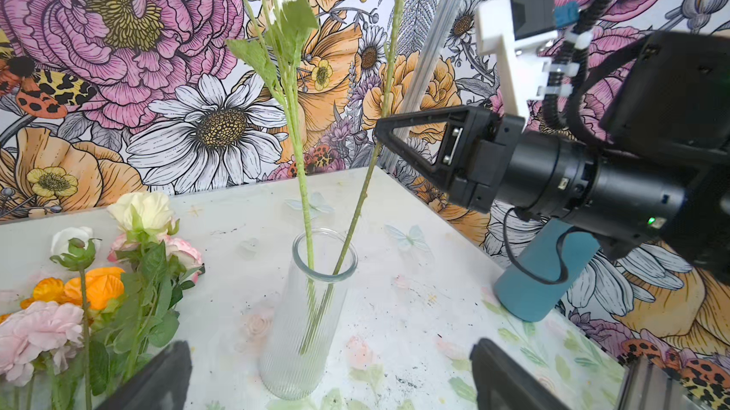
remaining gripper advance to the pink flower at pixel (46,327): 149 mm.
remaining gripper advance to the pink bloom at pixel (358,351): 226 mm.
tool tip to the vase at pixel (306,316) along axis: 149 mm.
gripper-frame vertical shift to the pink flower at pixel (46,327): Down: 160 mm.
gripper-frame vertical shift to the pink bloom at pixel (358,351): Down: 306 mm.
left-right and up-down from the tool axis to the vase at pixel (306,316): Left: 23 mm / down: 148 mm.
